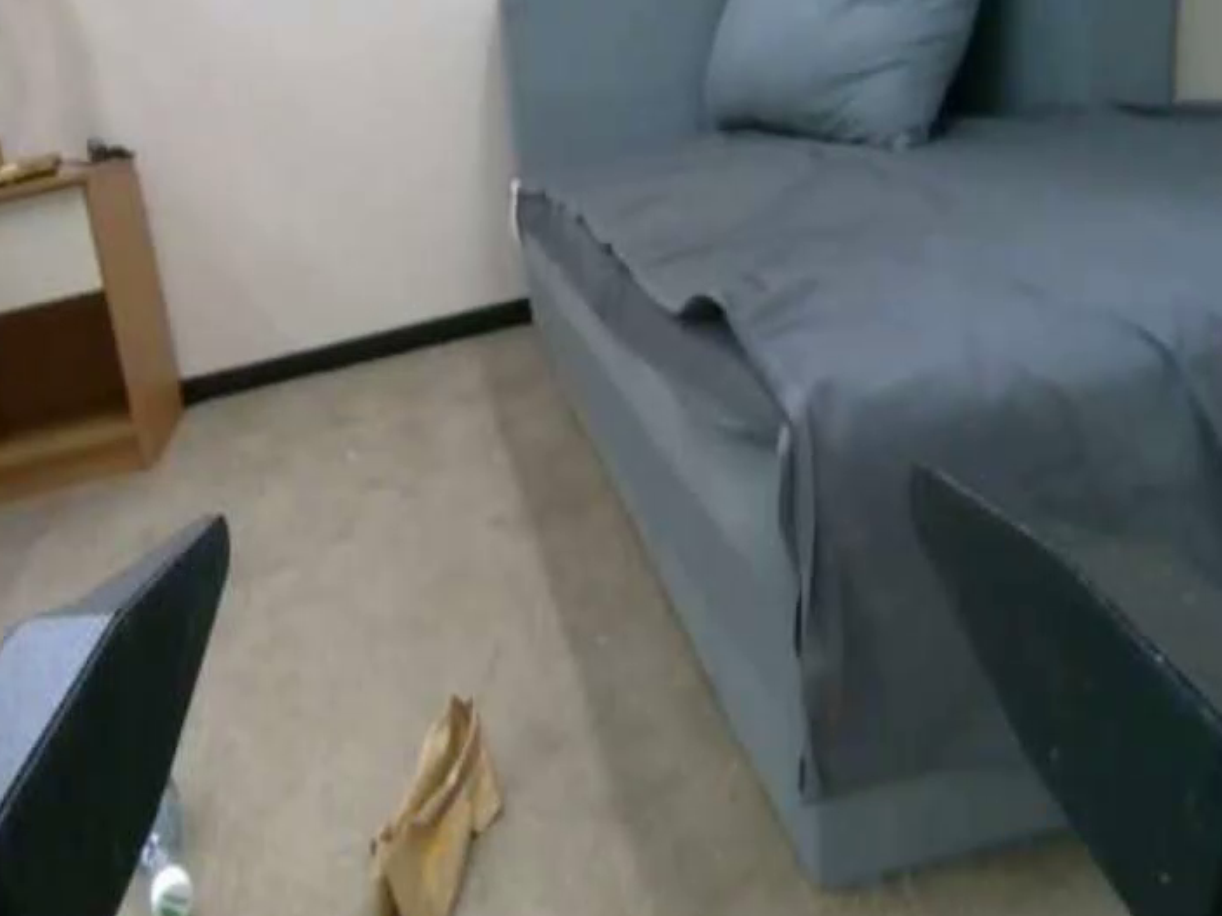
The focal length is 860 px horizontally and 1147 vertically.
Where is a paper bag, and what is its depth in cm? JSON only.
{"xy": [437, 828], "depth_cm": 70.8}
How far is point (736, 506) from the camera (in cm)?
58.9
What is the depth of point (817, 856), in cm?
61.1
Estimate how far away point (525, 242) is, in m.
1.513
